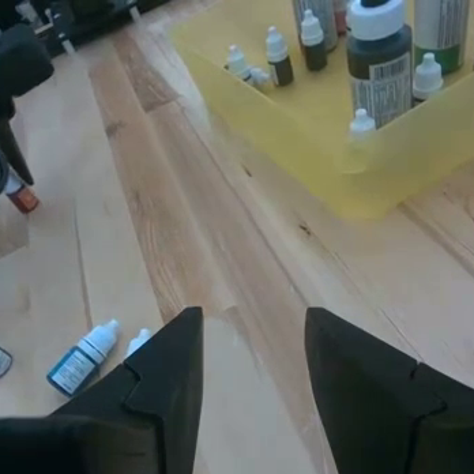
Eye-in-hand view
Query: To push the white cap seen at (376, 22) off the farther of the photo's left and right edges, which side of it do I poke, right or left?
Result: right
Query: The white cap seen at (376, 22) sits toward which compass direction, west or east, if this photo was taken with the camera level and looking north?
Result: east
